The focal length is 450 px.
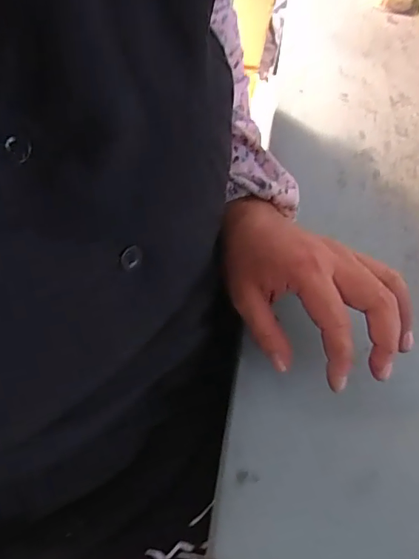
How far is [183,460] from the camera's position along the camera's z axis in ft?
1.030

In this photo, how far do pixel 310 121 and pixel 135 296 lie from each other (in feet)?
1.203

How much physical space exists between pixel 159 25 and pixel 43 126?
0.238 feet

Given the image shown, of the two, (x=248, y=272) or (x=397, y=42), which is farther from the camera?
(x=397, y=42)

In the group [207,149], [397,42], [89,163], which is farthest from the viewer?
[397,42]

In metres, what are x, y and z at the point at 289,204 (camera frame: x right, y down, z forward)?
(0.060, -0.053, 0.371)

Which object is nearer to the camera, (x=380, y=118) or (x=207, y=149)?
(x=207, y=149)

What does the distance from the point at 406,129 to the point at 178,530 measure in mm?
475

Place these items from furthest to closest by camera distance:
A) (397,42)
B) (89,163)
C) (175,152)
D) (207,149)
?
(397,42) > (207,149) > (175,152) > (89,163)

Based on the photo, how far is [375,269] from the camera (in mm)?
315

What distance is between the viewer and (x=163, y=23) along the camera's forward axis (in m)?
0.227

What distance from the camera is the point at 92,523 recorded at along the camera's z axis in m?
0.308

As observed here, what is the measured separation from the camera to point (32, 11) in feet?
0.604

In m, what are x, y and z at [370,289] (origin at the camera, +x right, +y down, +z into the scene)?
(0.104, 0.010, 0.304)

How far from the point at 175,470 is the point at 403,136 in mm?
425

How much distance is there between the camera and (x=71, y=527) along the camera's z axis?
0.301 m

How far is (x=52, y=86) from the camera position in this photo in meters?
0.190

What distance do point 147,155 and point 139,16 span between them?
53 mm

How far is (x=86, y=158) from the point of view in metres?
0.201

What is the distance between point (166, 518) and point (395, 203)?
1.187ft

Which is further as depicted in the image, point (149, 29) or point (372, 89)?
point (372, 89)

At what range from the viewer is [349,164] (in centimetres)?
49.3

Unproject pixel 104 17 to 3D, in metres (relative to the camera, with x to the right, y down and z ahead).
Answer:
(-0.043, -0.100, 0.198)
